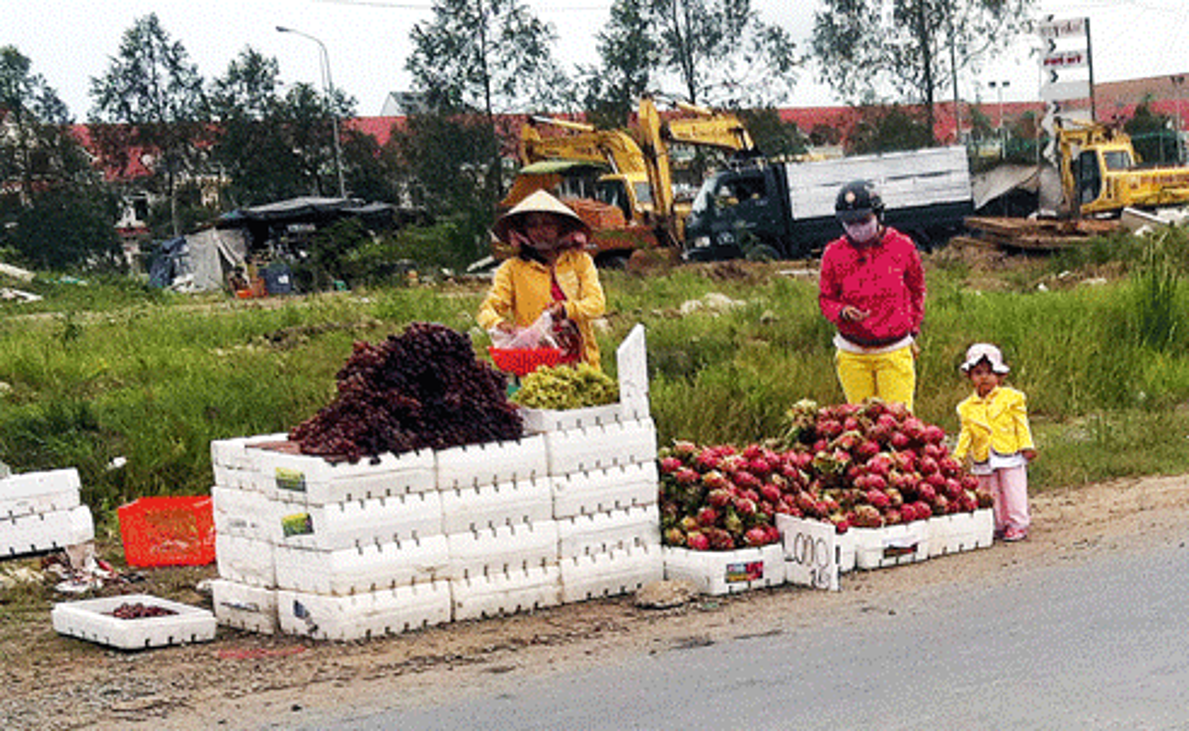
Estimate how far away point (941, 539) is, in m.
9.29
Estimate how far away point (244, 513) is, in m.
8.19
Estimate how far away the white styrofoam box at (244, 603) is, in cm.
818.8
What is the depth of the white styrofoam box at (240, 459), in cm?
828.1
